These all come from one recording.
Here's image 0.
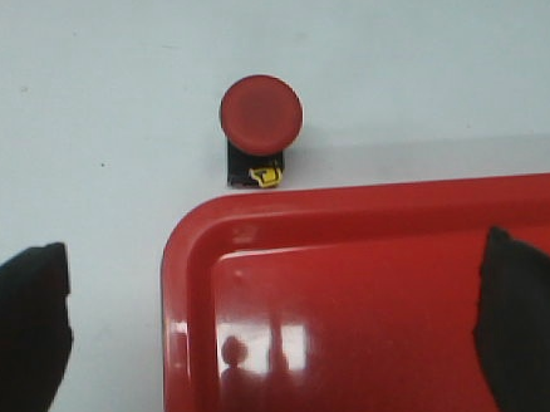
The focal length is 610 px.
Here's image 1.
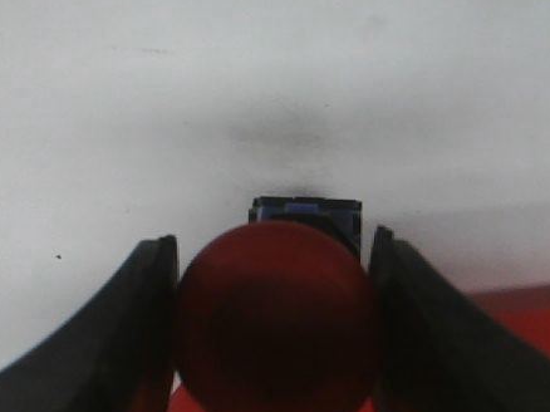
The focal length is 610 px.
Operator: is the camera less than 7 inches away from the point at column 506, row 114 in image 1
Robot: No.
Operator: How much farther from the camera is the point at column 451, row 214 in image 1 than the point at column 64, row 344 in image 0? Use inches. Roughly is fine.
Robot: 5
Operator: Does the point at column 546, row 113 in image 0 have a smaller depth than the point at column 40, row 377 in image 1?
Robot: No.
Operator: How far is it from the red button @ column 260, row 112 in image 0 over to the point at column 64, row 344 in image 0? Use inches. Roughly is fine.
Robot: 7
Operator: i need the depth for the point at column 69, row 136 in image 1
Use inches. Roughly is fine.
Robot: 9
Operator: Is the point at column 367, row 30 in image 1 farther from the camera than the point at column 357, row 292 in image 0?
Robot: No.
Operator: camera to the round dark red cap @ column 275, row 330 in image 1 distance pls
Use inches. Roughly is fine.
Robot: 4
